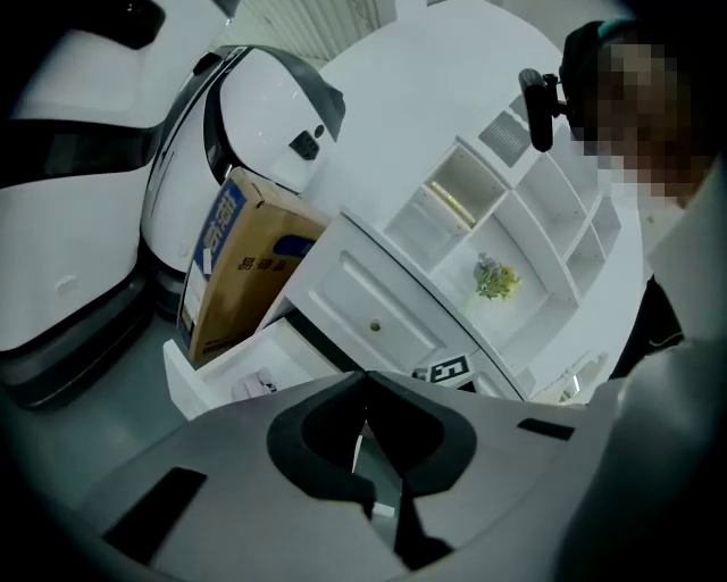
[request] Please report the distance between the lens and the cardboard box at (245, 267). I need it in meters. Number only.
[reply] 0.382
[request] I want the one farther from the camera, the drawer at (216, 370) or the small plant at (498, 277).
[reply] small plant
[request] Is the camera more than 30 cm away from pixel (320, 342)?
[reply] Yes.
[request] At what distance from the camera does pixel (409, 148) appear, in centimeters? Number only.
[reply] 78.3
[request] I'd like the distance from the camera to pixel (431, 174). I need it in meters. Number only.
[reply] 0.595
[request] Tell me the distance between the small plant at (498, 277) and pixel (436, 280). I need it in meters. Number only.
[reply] 0.314
